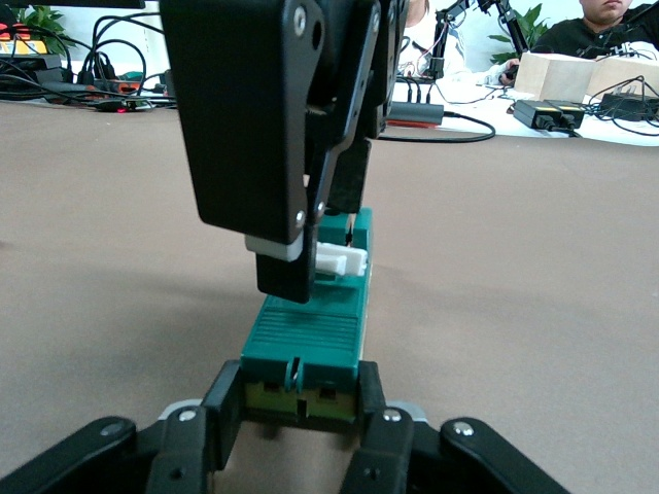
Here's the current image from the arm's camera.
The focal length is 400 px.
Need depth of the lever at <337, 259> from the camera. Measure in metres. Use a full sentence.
From the viewpoint of this photo, the lever at <337, 259> is 0.162 m away.
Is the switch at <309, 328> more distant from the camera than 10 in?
no
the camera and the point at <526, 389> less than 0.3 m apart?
yes
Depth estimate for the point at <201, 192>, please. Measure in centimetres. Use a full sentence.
The point at <201, 192> is at a depth of 11.6 cm.
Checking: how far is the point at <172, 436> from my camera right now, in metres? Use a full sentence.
Looking through the camera, the point at <172, 436> is about 0.104 m away.
